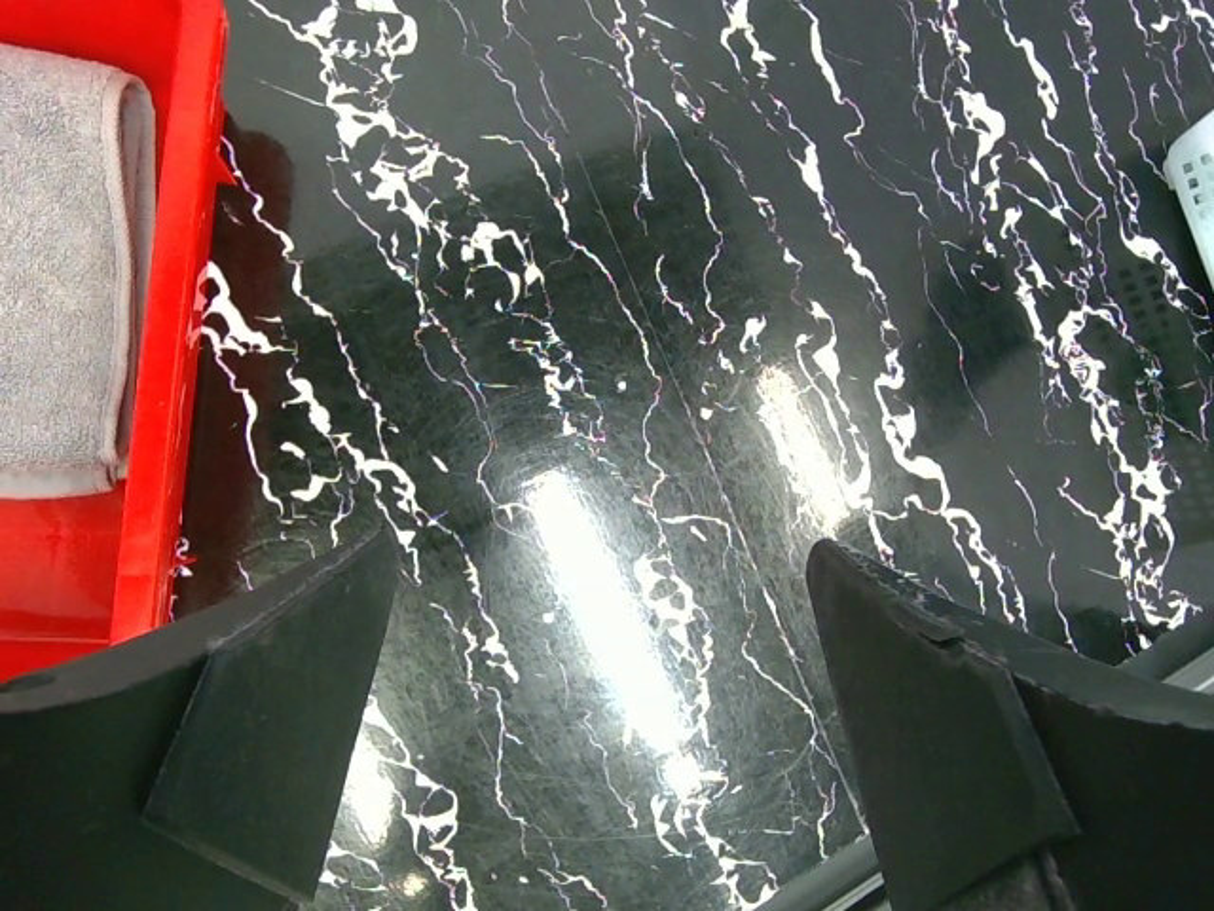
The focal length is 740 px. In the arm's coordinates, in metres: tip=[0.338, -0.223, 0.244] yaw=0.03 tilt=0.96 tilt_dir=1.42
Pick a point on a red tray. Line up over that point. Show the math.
Red tray: at (86, 564)
Spot straight below the gripper: (491, 529)
Error right in the picture: about -0.181 m
Error up in the picture: about -0.017 m
Picture right, in the arm's axes = (cos(yaw), sin(yaw)) = (cos(0.03), sin(0.03)) = (1.000, 0.030)
Picture up, in the arm's axes = (-sin(yaw), cos(yaw)) = (-0.030, 1.000)
Move = error right * picture right + error up * picture up = -0.181 * (1.000, 0.030) + (-0.017) * (-0.030, 1.000) = (-0.180, -0.022) m
New position = tip + move = (0.338, -0.223) + (-0.180, -0.022) = (0.158, -0.245) m
Length of the move = sqrt((-0.180)^2 + (-0.022)^2) = 0.181 m
Lined up already (within 0.02 m)? 0.181 >= 0.02, so no
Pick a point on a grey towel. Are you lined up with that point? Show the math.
Grey towel: at (78, 122)
Spot straight below the gripper: (491, 529)
Error right in the picture: about -0.179 m
Error up in the picture: about 0.169 m
Picture right, in the arm's axes = (cos(yaw), sin(yaw)) = (cos(0.03), sin(0.03)) = (1.000, 0.030)
Picture up, in the arm's axes = (-sin(yaw), cos(yaw)) = (-0.030, 1.000)
Move = error right * picture right + error up * picture up = -0.179 * (1.000, 0.030) + 0.169 * (-0.030, 1.000) = (-0.184, 0.164) m
New position = tip + move = (0.338, -0.223) + (-0.184, 0.164) = (0.154, -0.059) m
Length of the move = sqrt((-0.184)^2 + 0.164^2) = 0.246 m
Lined up (within 0.02 m)? 0.246 >= 0.02, so no
